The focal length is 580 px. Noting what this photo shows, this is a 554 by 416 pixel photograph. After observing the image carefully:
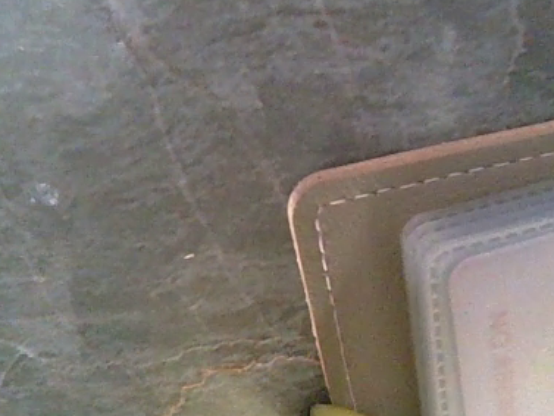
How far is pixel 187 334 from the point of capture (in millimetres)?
83

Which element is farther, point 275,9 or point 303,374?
point 303,374

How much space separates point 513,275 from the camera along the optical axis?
72mm

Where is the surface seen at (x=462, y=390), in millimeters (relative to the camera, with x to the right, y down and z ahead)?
(25, 25, 78)

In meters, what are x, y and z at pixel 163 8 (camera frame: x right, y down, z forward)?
(-0.012, -0.022, 0.065)

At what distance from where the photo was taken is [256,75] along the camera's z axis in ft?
0.23

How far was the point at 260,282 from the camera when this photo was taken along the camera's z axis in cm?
8.0

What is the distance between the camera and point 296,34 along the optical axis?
6.7 centimetres

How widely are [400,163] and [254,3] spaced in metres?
0.03

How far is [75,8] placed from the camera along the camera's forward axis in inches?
2.55

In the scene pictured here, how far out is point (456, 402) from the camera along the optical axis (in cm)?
7.8

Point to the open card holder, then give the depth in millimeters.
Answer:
[362, 252], 79 millimeters

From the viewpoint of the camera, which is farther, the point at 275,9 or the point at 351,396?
the point at 351,396

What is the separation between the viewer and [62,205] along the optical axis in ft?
0.24

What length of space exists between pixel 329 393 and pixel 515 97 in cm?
5.1
